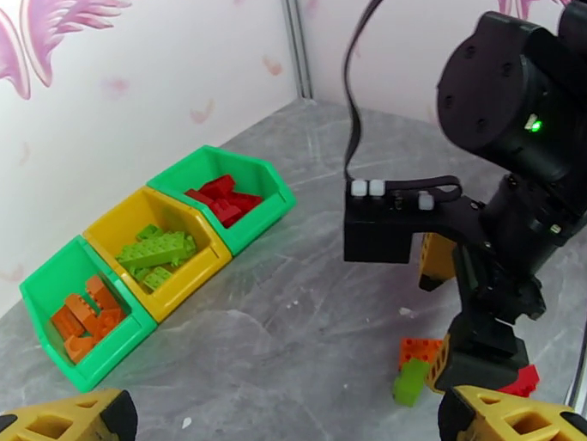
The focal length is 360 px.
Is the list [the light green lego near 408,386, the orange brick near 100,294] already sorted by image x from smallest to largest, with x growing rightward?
no
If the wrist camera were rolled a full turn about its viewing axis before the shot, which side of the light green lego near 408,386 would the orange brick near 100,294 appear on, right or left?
left
